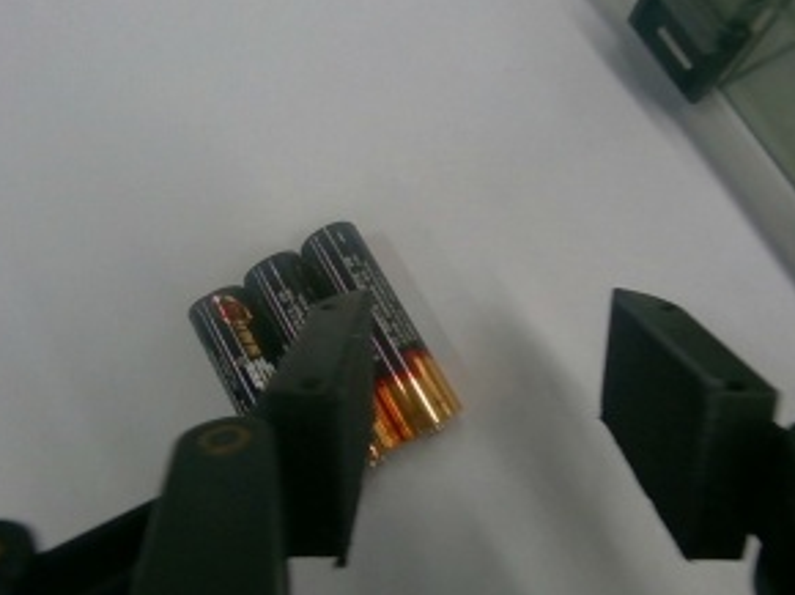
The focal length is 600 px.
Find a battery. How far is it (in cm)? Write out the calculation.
Location: (418, 398)
Endpoints: (317, 231), (435, 429)
Apparent size = √((435 − 317)² + (429 − 231)²) = 230 px
Physical size ≈ 4.9 cm
Depth = focal length × physical size / apparent size = 600 × 4.9 / 230 = 12.8 cm
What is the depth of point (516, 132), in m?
0.147
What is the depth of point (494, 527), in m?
0.129
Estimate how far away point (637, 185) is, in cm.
14.3
